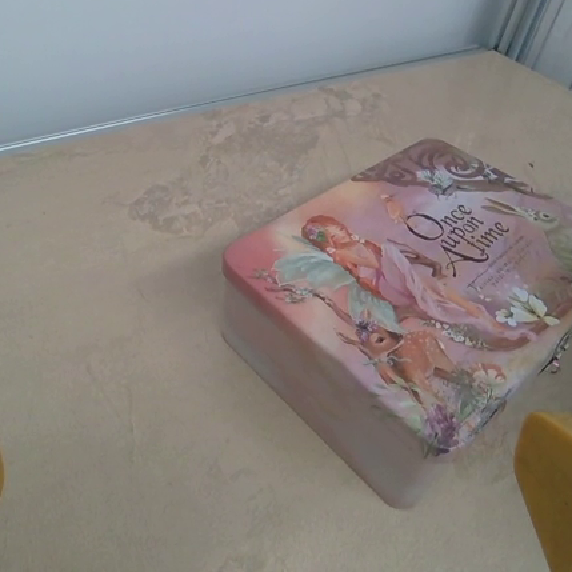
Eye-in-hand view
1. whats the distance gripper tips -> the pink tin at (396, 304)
It measures 238 millimetres.
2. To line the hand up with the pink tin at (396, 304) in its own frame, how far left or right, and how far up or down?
Shift 88 millimetres right and 96 millimetres down.
